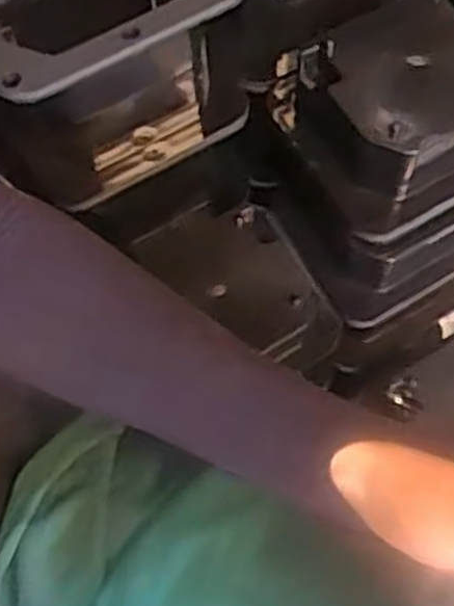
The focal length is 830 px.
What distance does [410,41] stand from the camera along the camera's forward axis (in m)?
0.510

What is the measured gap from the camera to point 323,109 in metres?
0.524

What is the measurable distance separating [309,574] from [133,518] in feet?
0.318

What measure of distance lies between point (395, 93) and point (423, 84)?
0.061 ft

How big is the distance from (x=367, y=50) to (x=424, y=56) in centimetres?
3.5

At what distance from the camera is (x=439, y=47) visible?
50.6cm

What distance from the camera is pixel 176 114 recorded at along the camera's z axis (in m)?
0.538

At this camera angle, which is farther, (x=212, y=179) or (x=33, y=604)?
(x=212, y=179)

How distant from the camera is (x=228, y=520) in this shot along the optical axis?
415 mm

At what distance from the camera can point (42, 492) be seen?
17.58 inches

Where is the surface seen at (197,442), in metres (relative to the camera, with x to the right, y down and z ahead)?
(-0.013, 0.063, 0.379)

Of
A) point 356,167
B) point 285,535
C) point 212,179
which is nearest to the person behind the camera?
point 285,535

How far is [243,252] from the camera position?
0.591m

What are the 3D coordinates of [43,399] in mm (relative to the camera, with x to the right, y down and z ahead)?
(-112, 59, 509)

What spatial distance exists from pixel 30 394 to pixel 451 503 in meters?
0.283

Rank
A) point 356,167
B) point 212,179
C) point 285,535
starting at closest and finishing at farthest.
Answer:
point 285,535 < point 356,167 < point 212,179

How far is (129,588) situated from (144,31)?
28.5 cm

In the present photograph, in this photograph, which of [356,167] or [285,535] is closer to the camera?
[285,535]

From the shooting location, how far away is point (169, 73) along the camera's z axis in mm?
493

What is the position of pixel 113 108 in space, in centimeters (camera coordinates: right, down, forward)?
(-6.7, -11.5, 49.0)

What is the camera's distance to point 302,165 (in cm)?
55.6

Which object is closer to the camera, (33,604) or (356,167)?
(33,604)

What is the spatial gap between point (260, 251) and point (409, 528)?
0.294 metres
